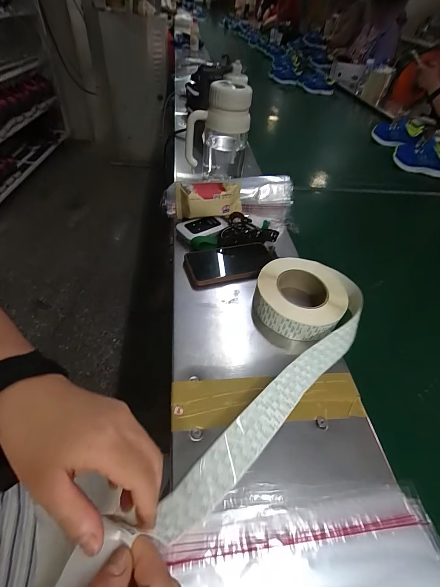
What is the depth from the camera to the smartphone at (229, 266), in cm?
51.4
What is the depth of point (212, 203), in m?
0.550
